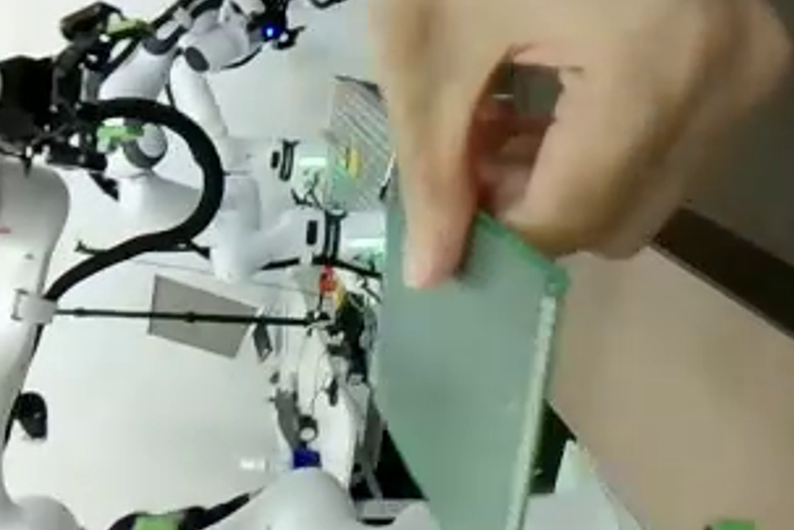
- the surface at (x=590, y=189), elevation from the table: 316 millimetres
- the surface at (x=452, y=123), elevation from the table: 343 millimetres
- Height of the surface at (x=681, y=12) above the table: 309 millimetres
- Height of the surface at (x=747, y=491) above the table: 0 millimetres
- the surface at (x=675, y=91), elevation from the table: 307 millimetres
